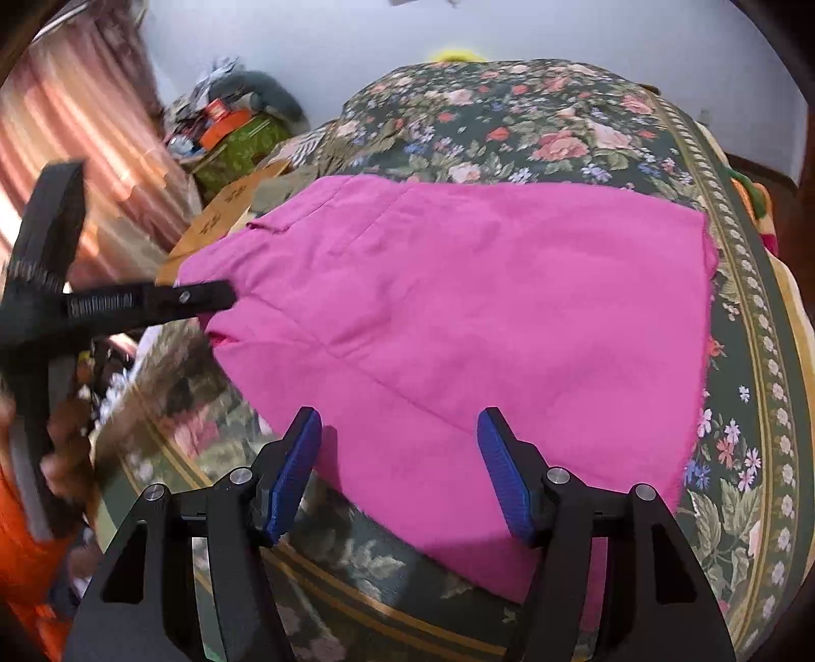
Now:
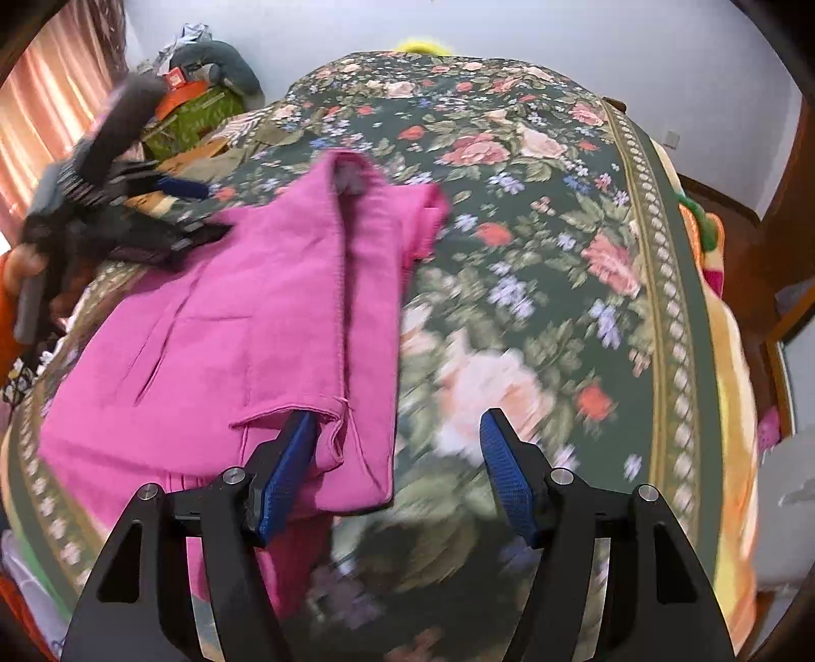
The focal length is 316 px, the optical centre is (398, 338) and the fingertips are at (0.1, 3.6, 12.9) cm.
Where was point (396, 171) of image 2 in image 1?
[495, 170]
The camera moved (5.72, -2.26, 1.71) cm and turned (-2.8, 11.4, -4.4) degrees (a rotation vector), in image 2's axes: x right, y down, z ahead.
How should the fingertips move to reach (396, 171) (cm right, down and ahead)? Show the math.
Same point in image 1: (495, 170)
Lens distortion: too large to triangulate
Depth by eye ≈ 25.7 cm
Right of the camera ≈ -0.2 cm
Down from the camera ≈ -15.0 cm
Offset = (right, down, depth) − fingertips = (-0.2, -15.0, 25.7) − (0.1, 3.6, 12.9) = (-0.3, -18.6, 12.8) cm
Between the fingers? no
